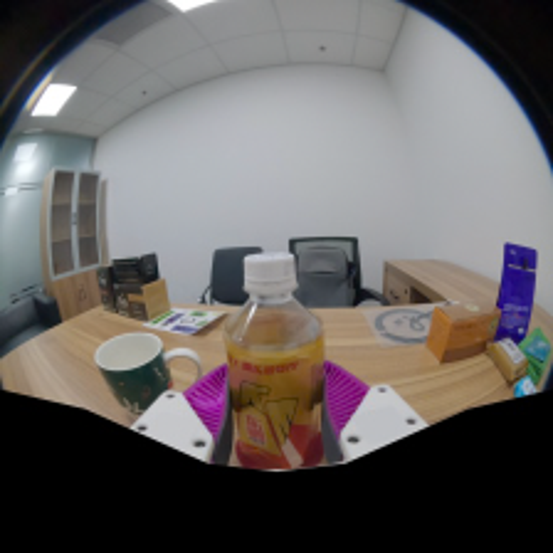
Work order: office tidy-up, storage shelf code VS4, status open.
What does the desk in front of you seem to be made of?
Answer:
It seems to be made of wood or a wood-look laminate.
The wooden table seen at 371,341 or the spot at 388,243, farther from camera?
Answer:
the spot at 388,243
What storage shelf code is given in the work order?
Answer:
VS4
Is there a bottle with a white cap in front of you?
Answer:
Yes, there is.
I need the actual distance from the wooden table seen at 371,341 to the spot seen at 408,322, not the on-screen one. A rough figure will do.
Answer:
122 millimetres
Identify the one closer to the camera: the dark green mug seen at 141,371 or the spot seen at 408,322.
Answer:
the dark green mug
Length of the straight line joining the spot at 332,292 and the dark green mug seen at 141,371? A rough figure will do.
Answer:
1007 millimetres
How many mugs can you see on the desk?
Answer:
There is one mug on the desk.
